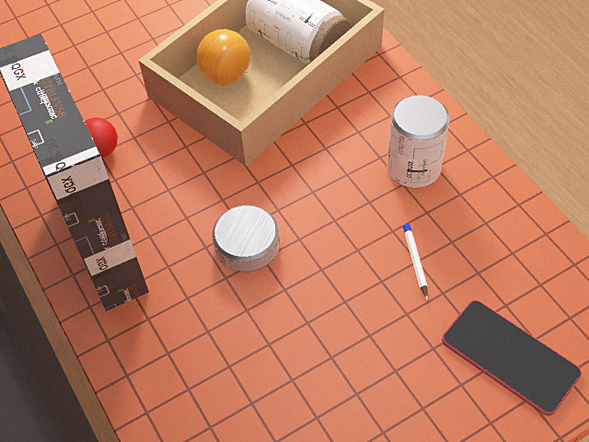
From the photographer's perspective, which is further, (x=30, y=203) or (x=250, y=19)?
(x=250, y=19)

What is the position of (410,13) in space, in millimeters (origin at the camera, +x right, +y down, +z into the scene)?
(331, -589, 2481)

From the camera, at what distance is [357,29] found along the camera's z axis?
1243mm

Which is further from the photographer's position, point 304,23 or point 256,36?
point 256,36

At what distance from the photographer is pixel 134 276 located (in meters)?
1.06

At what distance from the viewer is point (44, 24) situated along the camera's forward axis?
1380 millimetres

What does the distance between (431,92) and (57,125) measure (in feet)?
1.93

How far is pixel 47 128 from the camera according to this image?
0.89 meters

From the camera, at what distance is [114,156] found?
1.23 metres

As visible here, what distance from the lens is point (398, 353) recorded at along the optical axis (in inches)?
41.01

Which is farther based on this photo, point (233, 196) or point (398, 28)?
point (398, 28)

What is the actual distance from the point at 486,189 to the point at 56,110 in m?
0.57

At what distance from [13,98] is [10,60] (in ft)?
0.18

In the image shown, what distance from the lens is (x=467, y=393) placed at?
1.01 metres

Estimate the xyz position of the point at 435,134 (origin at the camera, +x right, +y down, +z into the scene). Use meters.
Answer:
(0.176, -0.107, 1.088)

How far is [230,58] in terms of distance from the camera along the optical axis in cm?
123.1

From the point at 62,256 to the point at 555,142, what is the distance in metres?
1.46
